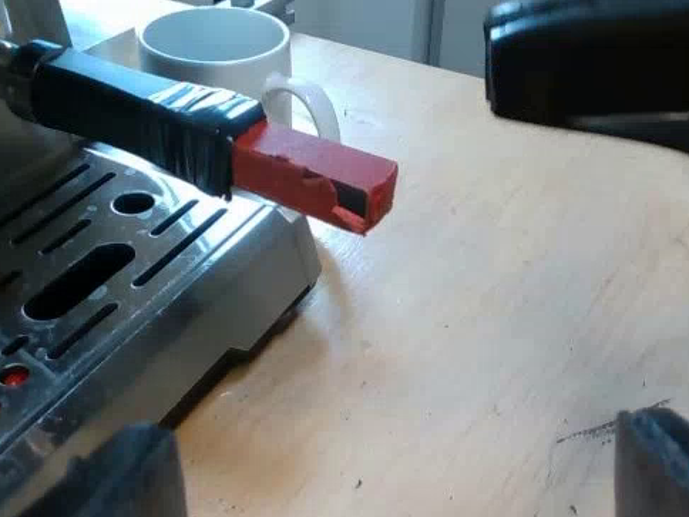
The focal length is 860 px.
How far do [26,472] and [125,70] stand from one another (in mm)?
133

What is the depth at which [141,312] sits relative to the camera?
0.342 metres

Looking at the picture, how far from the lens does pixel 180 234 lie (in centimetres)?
38.6

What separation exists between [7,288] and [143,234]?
2.41 inches

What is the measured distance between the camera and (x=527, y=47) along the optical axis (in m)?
0.191

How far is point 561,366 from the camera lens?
15.91 inches

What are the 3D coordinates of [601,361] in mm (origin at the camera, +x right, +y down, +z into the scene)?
(123, 49, 409)

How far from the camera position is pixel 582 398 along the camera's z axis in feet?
1.271

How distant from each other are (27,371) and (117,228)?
9.3 centimetres

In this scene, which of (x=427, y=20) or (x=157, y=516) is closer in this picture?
(x=157, y=516)

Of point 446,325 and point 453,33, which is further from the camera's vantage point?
point 453,33

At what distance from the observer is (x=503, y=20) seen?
0.199m

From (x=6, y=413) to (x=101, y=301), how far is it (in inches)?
2.55

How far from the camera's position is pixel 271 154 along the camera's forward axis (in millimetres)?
249

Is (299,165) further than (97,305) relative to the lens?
No

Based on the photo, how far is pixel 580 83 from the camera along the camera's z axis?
0.189 meters

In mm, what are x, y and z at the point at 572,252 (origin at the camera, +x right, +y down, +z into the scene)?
(128, -3, 481)

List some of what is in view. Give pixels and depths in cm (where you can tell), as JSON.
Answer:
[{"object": "white mug", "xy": [221, 50]}, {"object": "drip tray", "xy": [64, 299], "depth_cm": 35.7}]
